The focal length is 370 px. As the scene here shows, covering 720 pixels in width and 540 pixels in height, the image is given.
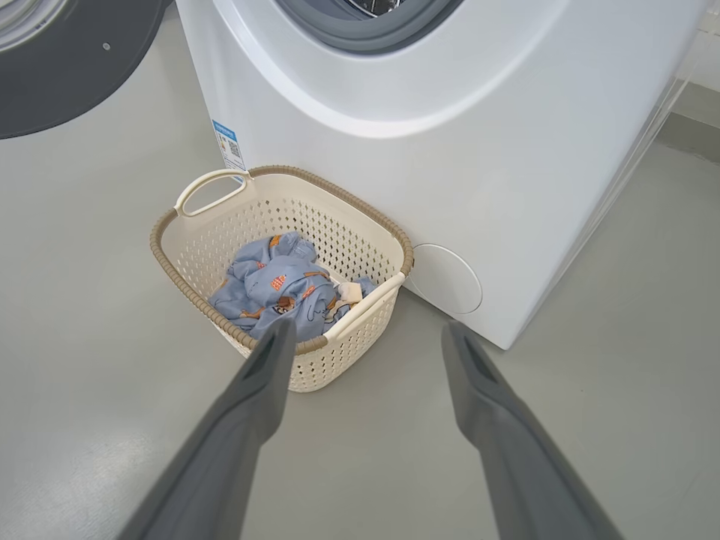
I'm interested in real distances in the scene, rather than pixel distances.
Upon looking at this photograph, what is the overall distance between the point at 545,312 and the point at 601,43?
34.8cm

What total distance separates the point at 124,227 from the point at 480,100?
59.4 cm

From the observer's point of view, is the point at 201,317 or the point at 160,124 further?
the point at 160,124

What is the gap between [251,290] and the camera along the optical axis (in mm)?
423

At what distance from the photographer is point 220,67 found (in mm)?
486

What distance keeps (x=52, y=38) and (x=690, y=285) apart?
0.836 m

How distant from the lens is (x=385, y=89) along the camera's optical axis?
354 millimetres

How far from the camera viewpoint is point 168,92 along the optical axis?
97.9 centimetres

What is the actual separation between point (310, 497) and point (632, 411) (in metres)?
0.352

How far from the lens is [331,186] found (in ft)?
1.517

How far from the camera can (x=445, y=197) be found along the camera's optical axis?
35.6 cm

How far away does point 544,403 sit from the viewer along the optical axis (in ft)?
1.325

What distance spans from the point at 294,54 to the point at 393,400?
0.399m

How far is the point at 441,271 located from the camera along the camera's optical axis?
0.420 metres

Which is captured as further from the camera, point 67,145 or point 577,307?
point 67,145

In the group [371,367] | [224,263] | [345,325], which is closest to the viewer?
[345,325]

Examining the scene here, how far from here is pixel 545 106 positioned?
0.823 feet

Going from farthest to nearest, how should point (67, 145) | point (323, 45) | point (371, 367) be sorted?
point (67, 145), point (371, 367), point (323, 45)

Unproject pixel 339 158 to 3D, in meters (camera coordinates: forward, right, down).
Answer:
(0.431, -0.024, -0.130)

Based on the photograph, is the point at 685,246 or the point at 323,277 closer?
the point at 323,277

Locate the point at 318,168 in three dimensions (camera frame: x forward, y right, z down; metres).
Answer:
(0.470, -0.053, -0.129)

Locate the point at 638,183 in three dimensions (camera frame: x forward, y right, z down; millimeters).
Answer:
(678, 518, -161)

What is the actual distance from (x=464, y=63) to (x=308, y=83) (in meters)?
0.197
